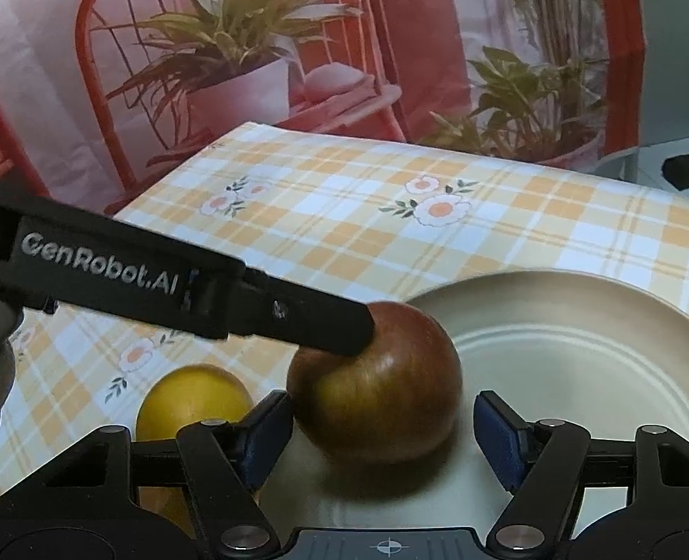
please estimate depth for the spot at pixel column 121, row 129
Answer:
About 0.571 metres.
The spot at pixel column 619, row 391 and the spot at pixel column 121, row 129: distance?
Answer:
About 0.639 metres.
The spot at pixel column 79, row 422 further away than the spot at pixel column 342, row 494? (yes/no)
Answer:
Yes.
Estimate the distance between the camera and the spot at pixel column 54, row 362.
Answer:
About 0.318 metres.
At what distance from the camera does the spot at pixel column 619, row 391 appear?
Answer:
About 0.171 metres.
From where this photo was taken, how far away is the spot at pixel column 164, row 171?
Answer:
About 0.628 metres.
